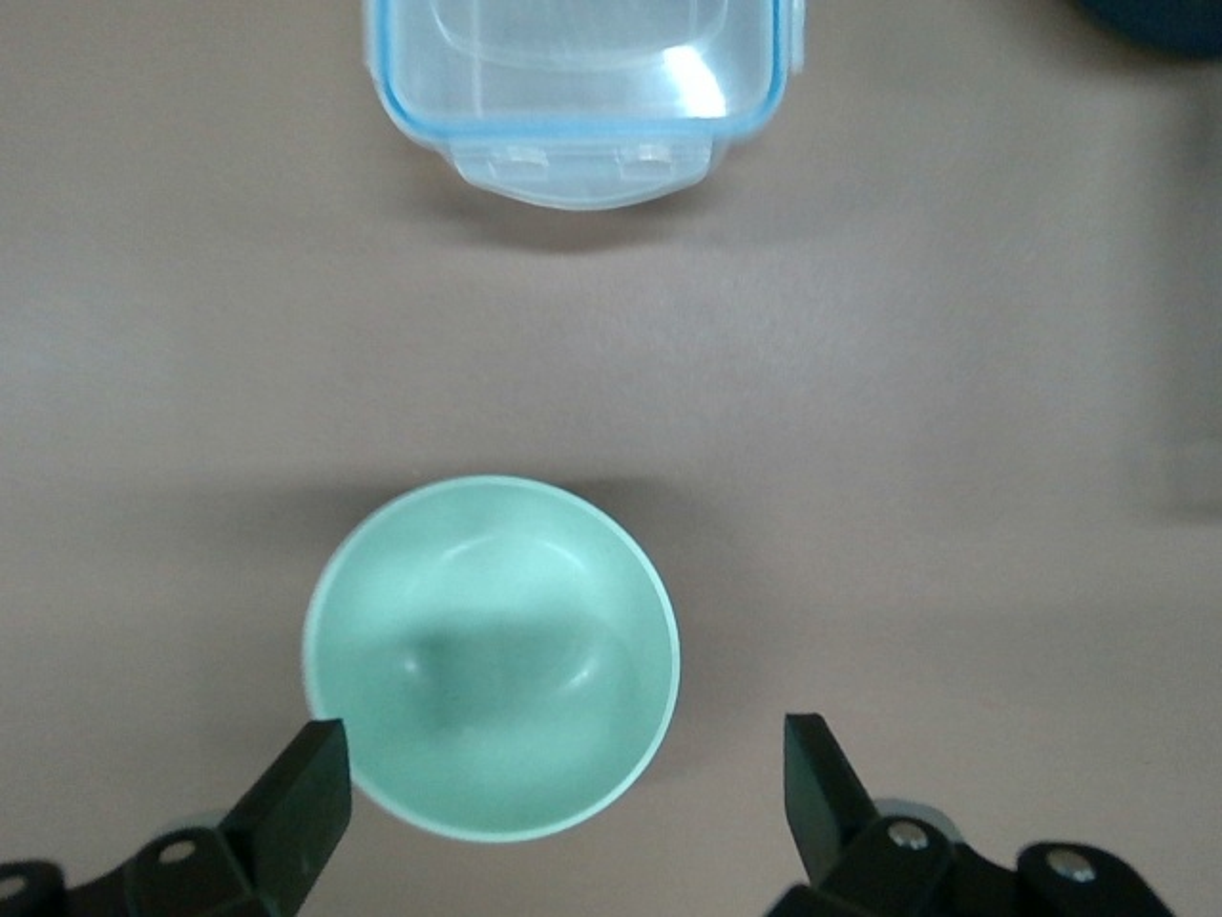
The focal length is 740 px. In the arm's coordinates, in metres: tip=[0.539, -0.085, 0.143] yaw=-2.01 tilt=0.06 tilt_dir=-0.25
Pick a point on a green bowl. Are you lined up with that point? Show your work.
Green bowl: pixel (495, 656)
Where the gripper would land: (589, 592)
Gap right in the picture ~ -0.038 m
Gap up in the picture ~ -0.027 m
Picture right, in the arm's axes = (cos(yaw), sin(yaw)) = (cos(-2.01), sin(-2.01)) = (-0.425, -0.905)
Picture up, in the arm's axes = (-sin(yaw), cos(yaw)) = (0.905, -0.425)
Move = gap right * picture right + gap up * picture up = -0.038 * (-0.425, -0.905) + (-0.027) * (0.905, -0.425) = (-0.008, 0.046) m
Target = tip + move = (0.539, -0.085) + (-0.008, 0.046) = (0.531, -0.039) m
Length of the move = sqrt((-0.008)**2 + 0.046**2) = 0.047 m
Lined up (within 0.02 m)? 0.047 >= 0.02, so no
